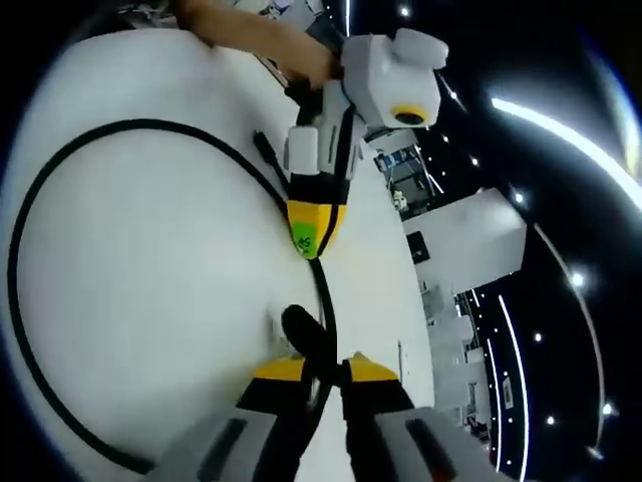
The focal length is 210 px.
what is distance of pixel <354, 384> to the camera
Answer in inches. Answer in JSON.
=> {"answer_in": 3.0}
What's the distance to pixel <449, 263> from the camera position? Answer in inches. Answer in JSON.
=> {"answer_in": 103.8}
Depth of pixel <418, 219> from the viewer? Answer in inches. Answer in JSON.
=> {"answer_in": 118.4}
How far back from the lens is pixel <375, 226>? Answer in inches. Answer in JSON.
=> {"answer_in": 18.8}
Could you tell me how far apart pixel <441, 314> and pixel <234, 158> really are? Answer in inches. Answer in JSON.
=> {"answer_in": 99.9}
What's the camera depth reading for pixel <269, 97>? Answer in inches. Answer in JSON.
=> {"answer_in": 8.4}
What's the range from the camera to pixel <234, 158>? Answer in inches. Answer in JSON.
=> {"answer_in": 5.0}
